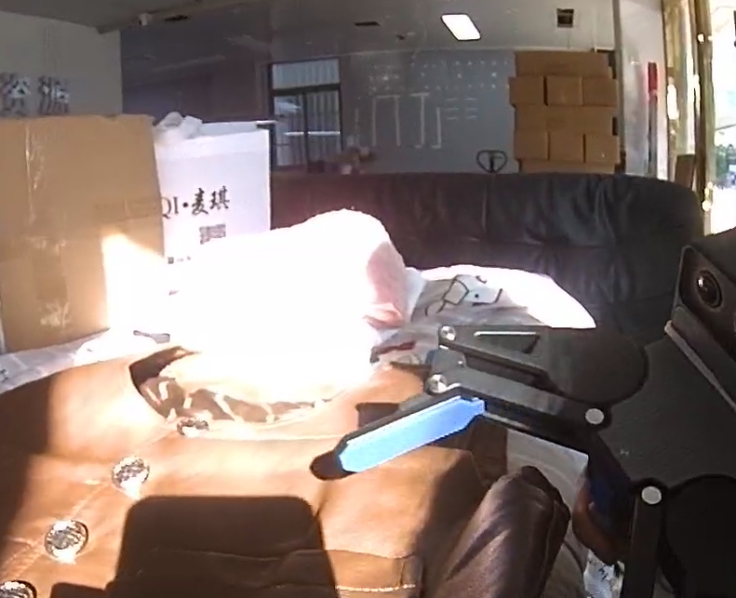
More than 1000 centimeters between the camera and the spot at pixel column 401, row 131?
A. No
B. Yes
A.
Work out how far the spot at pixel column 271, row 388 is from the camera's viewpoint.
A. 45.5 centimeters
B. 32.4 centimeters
A.
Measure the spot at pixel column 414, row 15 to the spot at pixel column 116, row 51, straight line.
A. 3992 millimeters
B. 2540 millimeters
B.
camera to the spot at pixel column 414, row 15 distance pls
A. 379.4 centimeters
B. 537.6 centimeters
B.
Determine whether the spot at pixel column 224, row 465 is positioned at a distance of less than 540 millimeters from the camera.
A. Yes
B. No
A.
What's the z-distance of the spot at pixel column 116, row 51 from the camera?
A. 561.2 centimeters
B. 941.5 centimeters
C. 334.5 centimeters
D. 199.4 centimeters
A.
